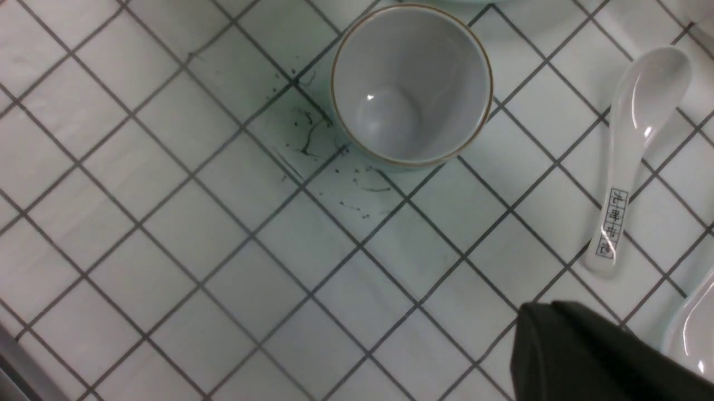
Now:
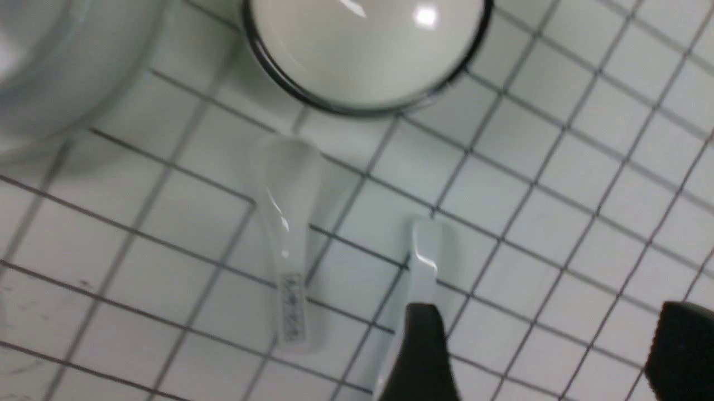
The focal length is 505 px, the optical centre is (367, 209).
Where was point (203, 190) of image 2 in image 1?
[564, 91]
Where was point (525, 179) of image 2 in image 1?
out of view
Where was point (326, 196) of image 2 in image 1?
[663, 134]
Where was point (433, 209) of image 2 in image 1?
out of view
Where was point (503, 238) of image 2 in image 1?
out of view
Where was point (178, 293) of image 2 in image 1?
[513, 170]
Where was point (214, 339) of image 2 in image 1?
[527, 224]
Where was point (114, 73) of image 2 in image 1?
out of view
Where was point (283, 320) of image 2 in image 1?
[597, 229]
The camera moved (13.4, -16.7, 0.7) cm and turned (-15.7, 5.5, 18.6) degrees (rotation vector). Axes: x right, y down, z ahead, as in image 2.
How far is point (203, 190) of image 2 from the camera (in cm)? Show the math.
Match in image 1: (564, 91)
Lens distortion: small
With the camera's turn undone = (564, 91) rotated by (15.7, -5.5, -18.6) degrees = (456, -118)
Disparity in y = -118 − 190 = -308 px
Pixels from centre = -118 − 209 = -327 px
Depth = (focal length × move down − pixels from centre × move ahead) ÷ disparity = (505 × (-16.7) − (-327) × 0.7) ÷ (-308) = (-8433.5 − (-228.9)) ÷ (-308) = -8204.6 ÷ (-308) = 26.6 cm
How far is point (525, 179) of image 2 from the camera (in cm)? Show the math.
Match in image 1: out of view, so can't triangulate
Depth ≈ 30.2 cm
